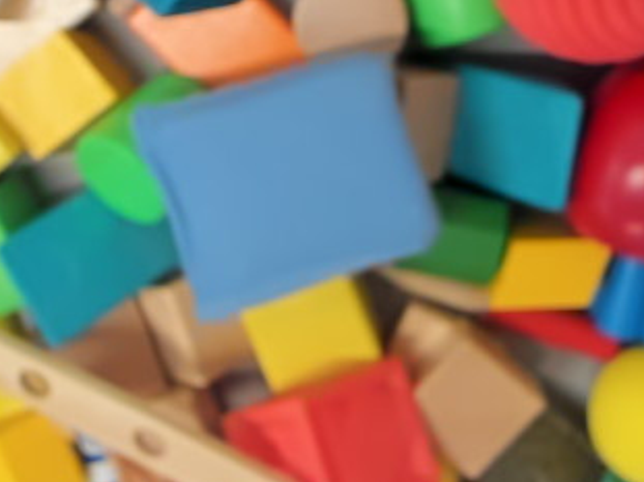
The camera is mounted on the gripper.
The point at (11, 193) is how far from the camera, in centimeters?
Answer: Approximately 43.0 cm.
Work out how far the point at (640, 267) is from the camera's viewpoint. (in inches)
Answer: Approximately 16.6 in.
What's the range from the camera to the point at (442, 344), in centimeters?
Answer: Approximately 44.3 cm.
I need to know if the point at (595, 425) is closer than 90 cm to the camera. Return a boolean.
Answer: True
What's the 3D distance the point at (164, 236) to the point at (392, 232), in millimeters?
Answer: Approximately 113 mm.
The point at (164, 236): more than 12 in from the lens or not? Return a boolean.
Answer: True
